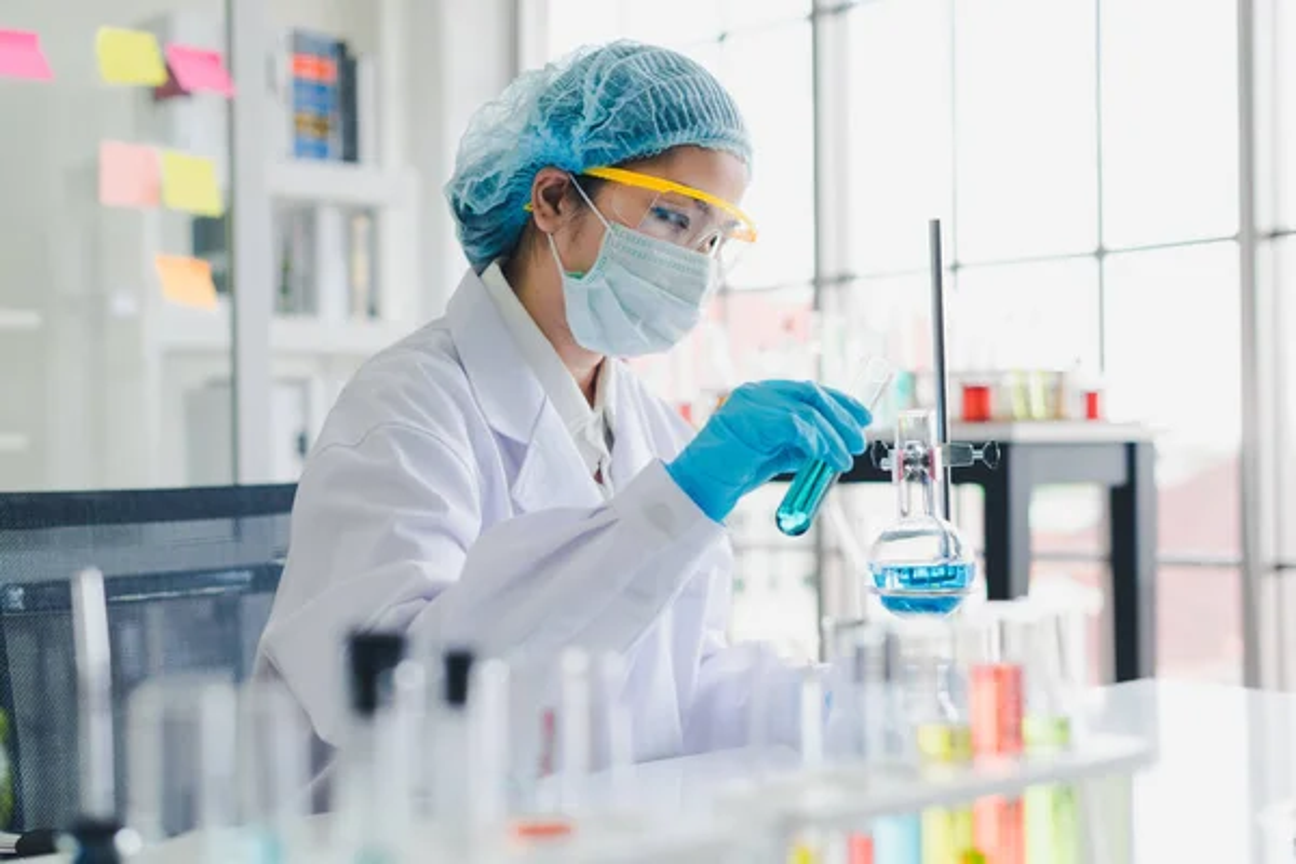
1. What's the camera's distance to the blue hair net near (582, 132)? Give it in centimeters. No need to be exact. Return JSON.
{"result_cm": 207}
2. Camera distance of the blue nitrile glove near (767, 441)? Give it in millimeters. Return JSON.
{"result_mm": 1746}
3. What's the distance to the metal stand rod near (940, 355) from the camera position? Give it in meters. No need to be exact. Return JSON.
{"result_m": 1.77}
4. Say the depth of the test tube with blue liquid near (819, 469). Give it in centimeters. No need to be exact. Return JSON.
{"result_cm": 183}
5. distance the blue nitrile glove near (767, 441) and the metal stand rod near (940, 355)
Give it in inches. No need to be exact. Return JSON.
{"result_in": 6}
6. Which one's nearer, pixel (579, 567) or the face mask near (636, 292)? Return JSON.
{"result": "pixel (579, 567)"}
